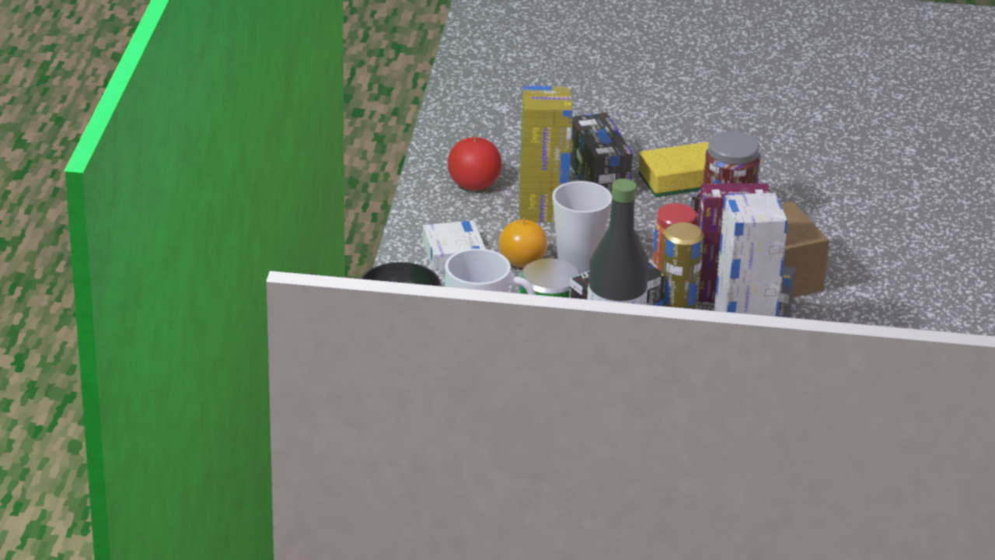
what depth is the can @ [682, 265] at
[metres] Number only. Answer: 3.47
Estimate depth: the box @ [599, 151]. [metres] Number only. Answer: 3.76
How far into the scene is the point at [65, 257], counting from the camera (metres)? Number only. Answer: 5.07
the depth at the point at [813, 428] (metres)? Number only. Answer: 2.86
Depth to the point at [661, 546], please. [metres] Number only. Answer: 2.98
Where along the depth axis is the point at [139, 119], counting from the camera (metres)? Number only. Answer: 3.04
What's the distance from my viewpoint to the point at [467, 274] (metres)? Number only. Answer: 3.50
